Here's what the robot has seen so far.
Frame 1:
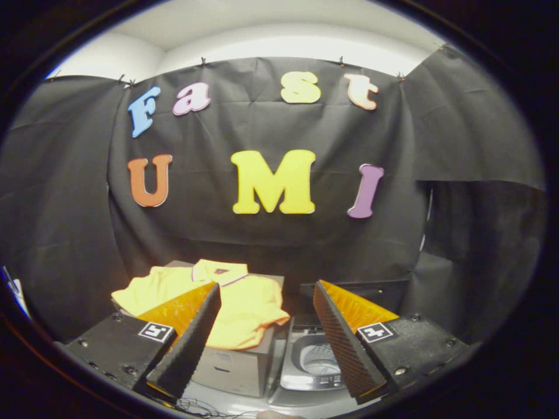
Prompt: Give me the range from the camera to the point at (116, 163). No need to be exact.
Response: 77 centimeters

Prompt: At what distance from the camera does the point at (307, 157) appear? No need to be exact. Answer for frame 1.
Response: 78 centimeters

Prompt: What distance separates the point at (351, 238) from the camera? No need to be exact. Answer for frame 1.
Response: 87 centimeters

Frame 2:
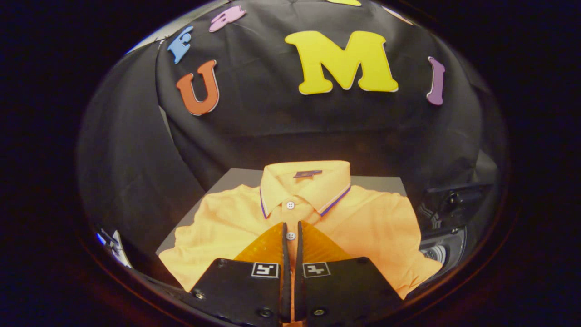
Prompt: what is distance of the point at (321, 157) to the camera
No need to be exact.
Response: 63 centimeters

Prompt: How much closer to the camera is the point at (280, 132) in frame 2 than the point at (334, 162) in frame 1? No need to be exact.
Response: 21 centimeters

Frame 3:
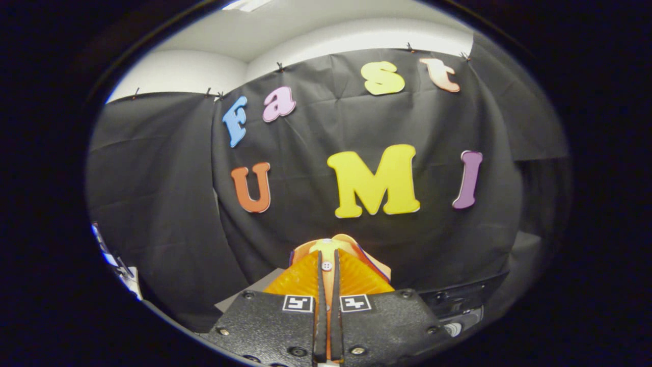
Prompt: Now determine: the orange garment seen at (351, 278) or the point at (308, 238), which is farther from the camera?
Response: the point at (308, 238)

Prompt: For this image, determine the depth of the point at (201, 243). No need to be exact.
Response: 71 centimeters

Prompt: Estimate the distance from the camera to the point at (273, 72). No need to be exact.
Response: 74 centimeters

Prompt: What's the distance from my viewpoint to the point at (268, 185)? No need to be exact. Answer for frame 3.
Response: 81 centimeters

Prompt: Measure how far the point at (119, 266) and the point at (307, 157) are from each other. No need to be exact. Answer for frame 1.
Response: 130 centimeters

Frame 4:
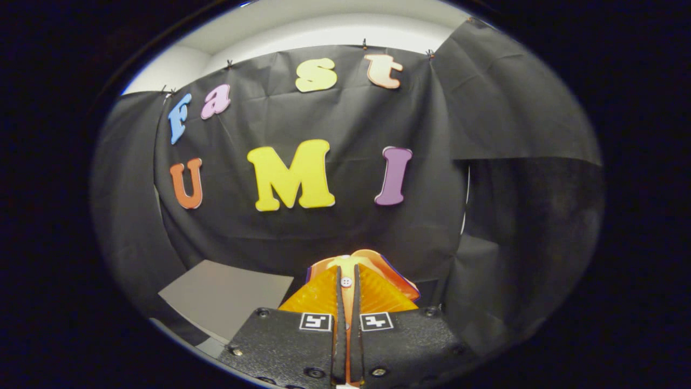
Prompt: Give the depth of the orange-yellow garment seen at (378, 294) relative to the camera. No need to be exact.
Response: 9 centimeters

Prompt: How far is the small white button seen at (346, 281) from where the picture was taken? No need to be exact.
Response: 12 centimeters

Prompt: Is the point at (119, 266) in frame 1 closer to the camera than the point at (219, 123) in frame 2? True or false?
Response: false

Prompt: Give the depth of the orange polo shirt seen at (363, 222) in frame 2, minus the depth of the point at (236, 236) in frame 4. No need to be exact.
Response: -58 centimeters

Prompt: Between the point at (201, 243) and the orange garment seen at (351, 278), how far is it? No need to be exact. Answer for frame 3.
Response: 107 centimeters

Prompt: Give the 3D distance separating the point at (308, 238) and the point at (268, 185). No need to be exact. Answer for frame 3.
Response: 37 centimeters

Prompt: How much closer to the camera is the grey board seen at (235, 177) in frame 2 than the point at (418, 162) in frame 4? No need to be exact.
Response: 42 centimeters

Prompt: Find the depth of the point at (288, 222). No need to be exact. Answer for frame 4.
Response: 74 centimeters

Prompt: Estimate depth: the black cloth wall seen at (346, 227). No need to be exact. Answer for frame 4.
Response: 77 centimeters

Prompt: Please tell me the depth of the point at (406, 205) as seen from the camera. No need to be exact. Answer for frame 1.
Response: 78 centimeters

